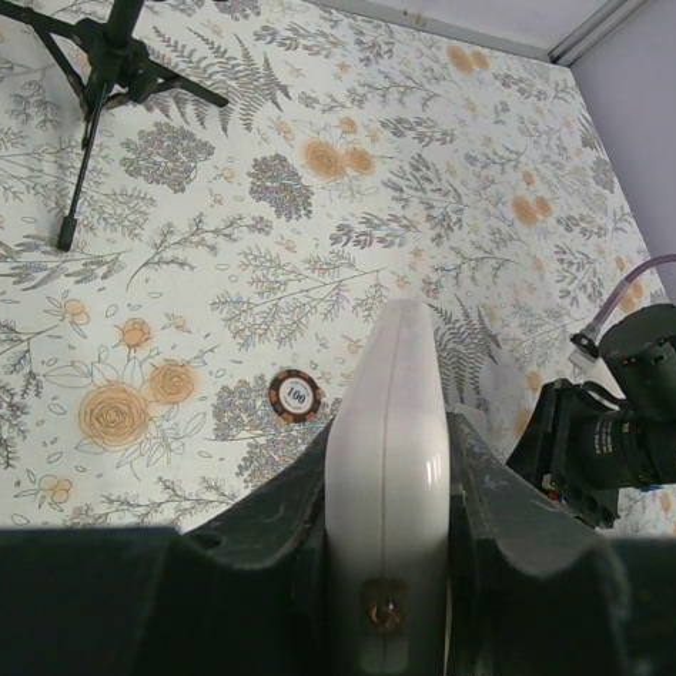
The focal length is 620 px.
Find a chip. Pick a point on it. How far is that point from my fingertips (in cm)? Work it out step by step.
Where the fingertips would meet: at (404, 426), depth ≈ 14.9 cm
Chip: at (295, 395), depth ≈ 44.6 cm
Forward = object depth − fingertip depth = 44.6 − 14.9 = 29.7 cm
Right of the fingertips ≈ -8.3 cm
Down from the fingertips ≈ 1.5 cm
Straight-line distance = √(forward² + right² + down²) = √(29.7² + (-8.3)² + 1.5²) = 30.9 cm
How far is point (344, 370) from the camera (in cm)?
48.1
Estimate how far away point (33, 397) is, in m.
0.346
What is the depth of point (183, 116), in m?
0.469
